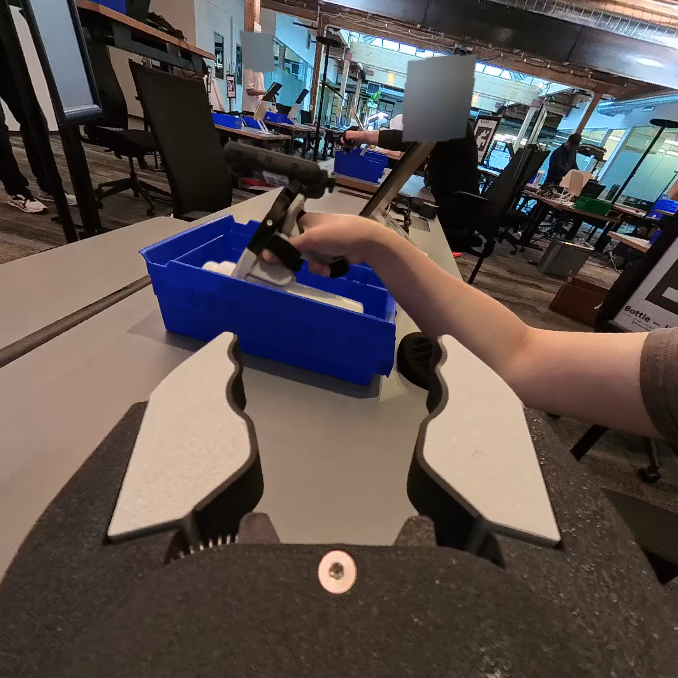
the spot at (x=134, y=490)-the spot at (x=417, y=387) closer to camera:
The spot at (x=134, y=490)
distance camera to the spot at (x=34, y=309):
38 centimetres
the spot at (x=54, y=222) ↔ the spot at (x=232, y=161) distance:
273 centimetres
